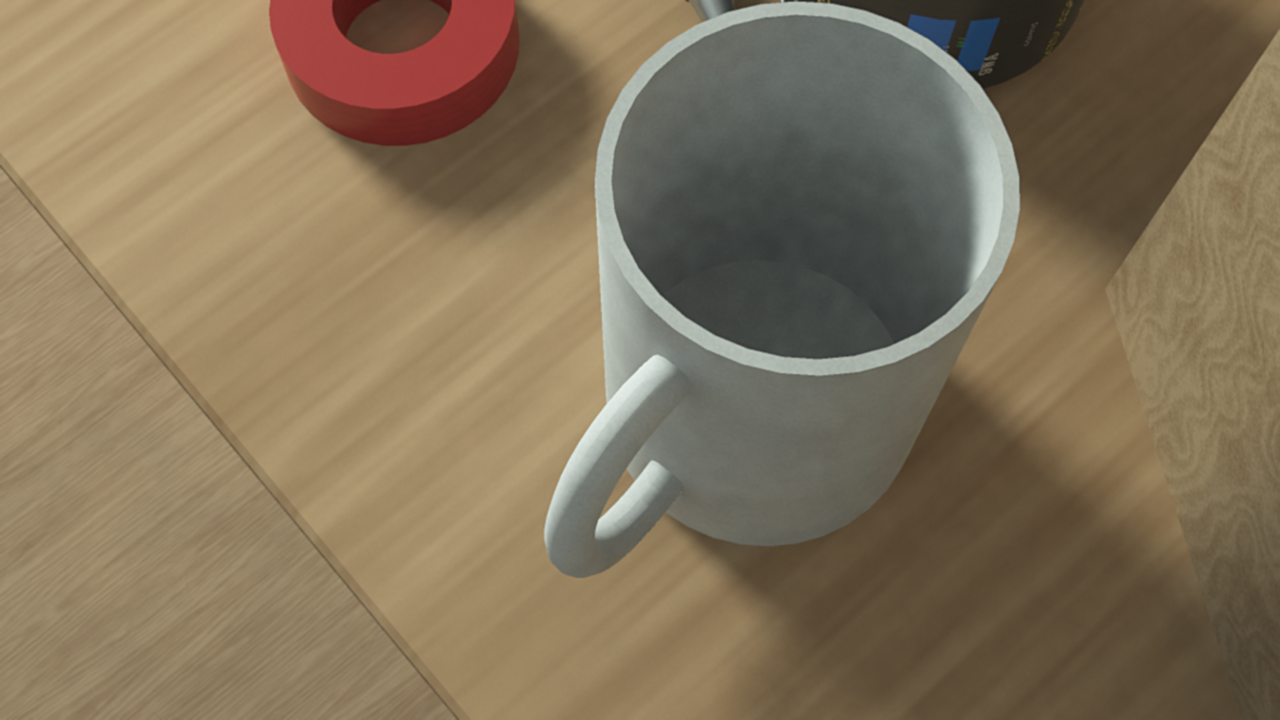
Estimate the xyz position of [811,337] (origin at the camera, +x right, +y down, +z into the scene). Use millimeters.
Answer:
(43, -6, 383)

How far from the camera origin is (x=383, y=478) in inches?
14.67

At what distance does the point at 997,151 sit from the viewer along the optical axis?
0.281 meters

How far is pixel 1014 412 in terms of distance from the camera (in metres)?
0.380

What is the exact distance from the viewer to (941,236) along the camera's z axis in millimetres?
325

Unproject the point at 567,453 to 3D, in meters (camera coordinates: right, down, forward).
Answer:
(-0.018, 0.023, 0.375)

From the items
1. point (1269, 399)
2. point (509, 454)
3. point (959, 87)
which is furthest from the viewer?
point (509, 454)

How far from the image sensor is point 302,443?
0.376 m

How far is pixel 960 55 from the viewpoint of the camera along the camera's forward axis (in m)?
0.391

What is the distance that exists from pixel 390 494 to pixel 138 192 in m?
0.111

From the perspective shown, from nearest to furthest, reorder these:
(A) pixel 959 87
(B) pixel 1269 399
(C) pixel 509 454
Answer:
(A) pixel 959 87
(B) pixel 1269 399
(C) pixel 509 454

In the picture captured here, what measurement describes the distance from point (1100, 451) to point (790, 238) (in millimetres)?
93

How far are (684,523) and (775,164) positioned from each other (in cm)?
8.9

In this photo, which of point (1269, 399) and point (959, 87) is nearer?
point (959, 87)

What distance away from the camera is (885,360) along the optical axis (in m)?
0.265

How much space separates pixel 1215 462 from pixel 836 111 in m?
0.119

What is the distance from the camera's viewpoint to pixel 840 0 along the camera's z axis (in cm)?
38.8

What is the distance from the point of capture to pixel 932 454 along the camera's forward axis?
375mm

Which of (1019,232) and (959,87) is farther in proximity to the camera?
(1019,232)

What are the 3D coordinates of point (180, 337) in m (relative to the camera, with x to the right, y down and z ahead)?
(-0.117, -0.006, 0.387)

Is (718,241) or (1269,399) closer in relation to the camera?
(1269,399)

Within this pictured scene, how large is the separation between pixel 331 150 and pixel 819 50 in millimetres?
159

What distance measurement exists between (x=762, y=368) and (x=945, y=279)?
81 mm
